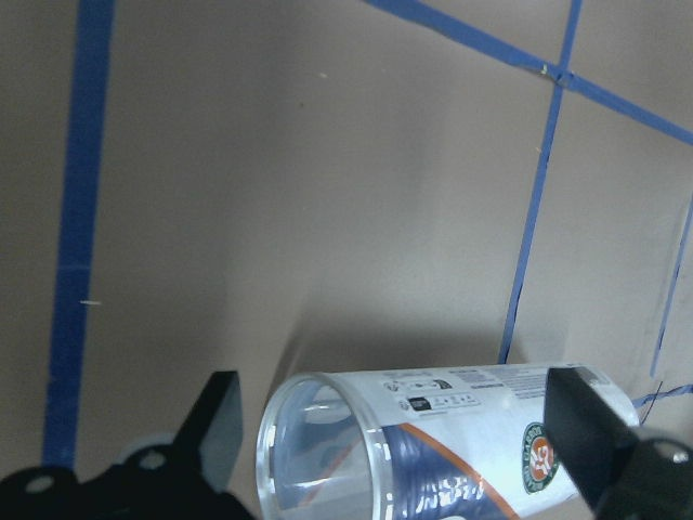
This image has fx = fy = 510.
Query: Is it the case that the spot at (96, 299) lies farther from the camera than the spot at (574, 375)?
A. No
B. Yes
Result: B
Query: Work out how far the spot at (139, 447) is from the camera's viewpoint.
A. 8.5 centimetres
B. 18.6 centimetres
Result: B
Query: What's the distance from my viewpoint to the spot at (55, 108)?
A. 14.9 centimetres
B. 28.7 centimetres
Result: A
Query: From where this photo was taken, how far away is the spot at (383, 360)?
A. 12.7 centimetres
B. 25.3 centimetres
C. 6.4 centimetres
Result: B
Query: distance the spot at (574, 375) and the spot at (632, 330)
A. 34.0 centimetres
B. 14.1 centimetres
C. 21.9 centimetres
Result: A
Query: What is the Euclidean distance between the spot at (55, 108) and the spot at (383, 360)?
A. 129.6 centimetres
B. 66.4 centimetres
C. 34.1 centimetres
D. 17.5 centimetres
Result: D
